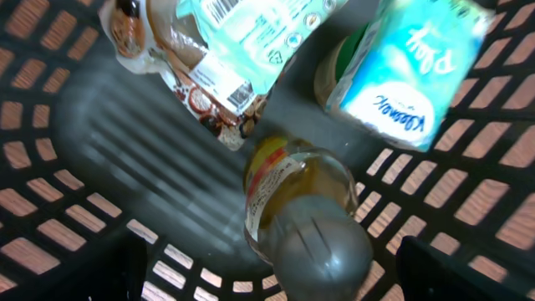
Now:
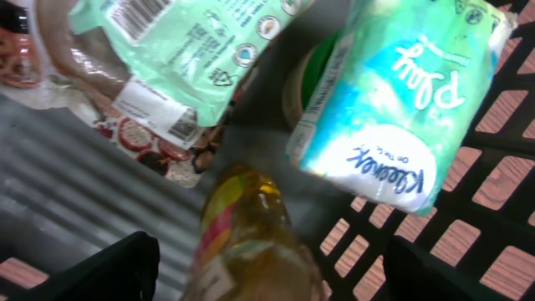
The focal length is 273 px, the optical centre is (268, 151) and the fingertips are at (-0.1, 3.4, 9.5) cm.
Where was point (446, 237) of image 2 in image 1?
[440, 183]
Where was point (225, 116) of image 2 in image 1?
[270, 91]
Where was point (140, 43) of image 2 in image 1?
[221, 27]
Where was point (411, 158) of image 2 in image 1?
[416, 107]
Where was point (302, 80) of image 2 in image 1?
[336, 61]
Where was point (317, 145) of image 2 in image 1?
[352, 93]
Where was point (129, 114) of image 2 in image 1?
[200, 82]
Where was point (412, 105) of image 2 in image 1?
[418, 71]
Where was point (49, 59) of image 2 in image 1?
[153, 36]
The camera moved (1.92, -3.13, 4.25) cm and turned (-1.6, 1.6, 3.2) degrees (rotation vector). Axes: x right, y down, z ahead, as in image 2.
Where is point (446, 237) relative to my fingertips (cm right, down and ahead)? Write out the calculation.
In image 1: (440, 183)
Lens distortion: small
Without the rotation = (440, 183) rotated by (1.6, -1.6, -3.2) degrees = (430, 166)
Disparity in y = 166 - 237 = -71 px
Pixels from centre = 166 - 151 = 15 px
Depth = (focal length * move down - pixels from centre * move ahead) / disparity = (273 * (-3.13) - 15 * 4.25) / (-71) = (-854.49 - 63.75) / (-71) = -918.24 / (-71) = 12.9 cm
Right of the camera: about 8.6 cm
Down from the camera: about 4.2 cm
From the fingertips = (right, down, depth) - fingertips = (8.6, 4.2, 12.9) - (-0.1, 3.4, 9.5) = (8.7, 0.8, 3.4) cm
Is that point where the fingertips would close? no
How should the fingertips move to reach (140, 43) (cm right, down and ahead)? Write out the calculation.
In image 1: (221, 27)
Lens distortion: small
Without the rotation = (221, 27) rotated by (1.6, -1.6, -3.2) degrees = (205, 20)
Disparity in x = 205 - 140 = 65 px
Pixels from centre = 205 - 268 = -63 px
Depth = (focal length * move right - pixels from centre * move ahead) / disparity = (273 * 1.92 - (-63) * 4.25) / 65 = (524.16 - (-267.75)) / 65 = 791.91 / 65 = 12.2 cm
Right of the camera = (x - centre x) * depth / focal length = (140 - 268) * 12.2 / 273 = -5.7 cm
Down from the camera = (y - centre y) * depth / focal length = (43 - 151) * 12.2 / 273 = -4.8 cm
From the fingertips = (right, down, depth) - fingertips = (-5.7, -4.8, 12.2) - (-0.1, 3.4, 9.5) = (-5.6, -8.2, 2.7) cm
Is that point where the fingertips would close? no
